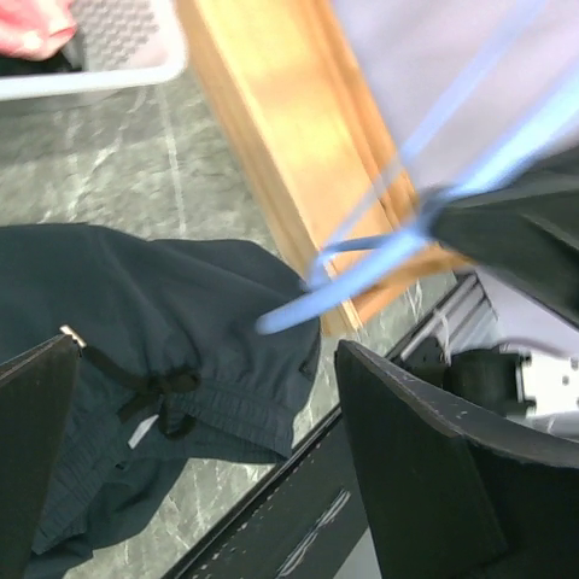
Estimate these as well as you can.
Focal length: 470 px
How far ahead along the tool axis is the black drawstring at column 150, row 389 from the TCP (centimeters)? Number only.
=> 8.8
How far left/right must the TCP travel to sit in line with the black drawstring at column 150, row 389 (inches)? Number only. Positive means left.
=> +2.0
